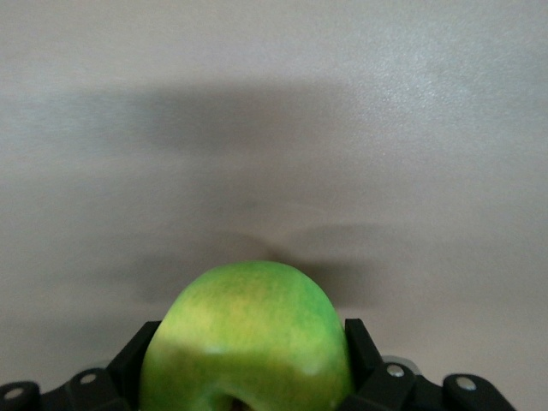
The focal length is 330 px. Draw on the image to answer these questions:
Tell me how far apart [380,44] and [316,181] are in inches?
2.70

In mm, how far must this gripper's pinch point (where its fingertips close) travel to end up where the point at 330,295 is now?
47

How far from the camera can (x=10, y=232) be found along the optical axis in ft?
0.636

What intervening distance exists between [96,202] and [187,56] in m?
0.094

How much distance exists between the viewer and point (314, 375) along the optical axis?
10.8 cm

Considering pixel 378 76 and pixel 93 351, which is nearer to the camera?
pixel 378 76

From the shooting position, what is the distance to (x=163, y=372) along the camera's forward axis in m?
0.111

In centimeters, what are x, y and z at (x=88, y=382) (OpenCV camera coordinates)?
(-5.9, 5.5, 10.4)

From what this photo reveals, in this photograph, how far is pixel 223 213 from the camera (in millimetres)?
177

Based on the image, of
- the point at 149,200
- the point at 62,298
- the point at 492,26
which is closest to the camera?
the point at 492,26

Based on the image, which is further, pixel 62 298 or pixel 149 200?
pixel 62 298

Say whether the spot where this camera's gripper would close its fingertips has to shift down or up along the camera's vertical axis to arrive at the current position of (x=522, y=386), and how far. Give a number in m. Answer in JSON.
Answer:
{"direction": "down", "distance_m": 0.044}

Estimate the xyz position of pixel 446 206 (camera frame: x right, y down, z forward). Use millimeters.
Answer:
(85, 0, 164)

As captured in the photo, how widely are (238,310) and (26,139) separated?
0.506ft

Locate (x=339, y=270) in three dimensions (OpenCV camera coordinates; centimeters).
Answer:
(3.4, 3.4, 18.0)

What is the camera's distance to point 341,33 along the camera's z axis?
0.482ft

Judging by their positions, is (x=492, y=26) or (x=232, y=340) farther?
(x=492, y=26)

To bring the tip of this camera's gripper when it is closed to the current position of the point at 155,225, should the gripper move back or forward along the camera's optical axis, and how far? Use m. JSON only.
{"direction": "forward", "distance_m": 0.019}

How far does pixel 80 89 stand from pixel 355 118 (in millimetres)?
138

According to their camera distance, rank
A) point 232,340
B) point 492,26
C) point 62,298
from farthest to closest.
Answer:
1. point 62,298
2. point 492,26
3. point 232,340

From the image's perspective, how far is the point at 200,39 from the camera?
15.3 centimetres

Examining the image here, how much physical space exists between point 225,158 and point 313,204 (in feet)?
0.166

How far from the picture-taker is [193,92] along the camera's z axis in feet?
0.527

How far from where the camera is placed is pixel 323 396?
0.351 feet

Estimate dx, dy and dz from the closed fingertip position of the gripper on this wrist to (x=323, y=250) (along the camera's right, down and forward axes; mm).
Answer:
(36, -36, 13)

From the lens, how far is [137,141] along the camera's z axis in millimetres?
171

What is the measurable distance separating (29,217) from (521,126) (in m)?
0.261
